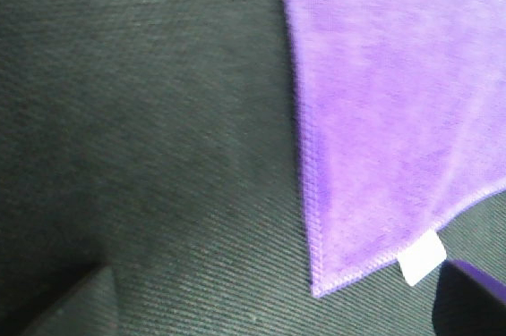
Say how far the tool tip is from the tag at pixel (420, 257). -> roughly 4.1 inches
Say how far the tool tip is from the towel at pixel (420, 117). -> roughly 4.1 inches
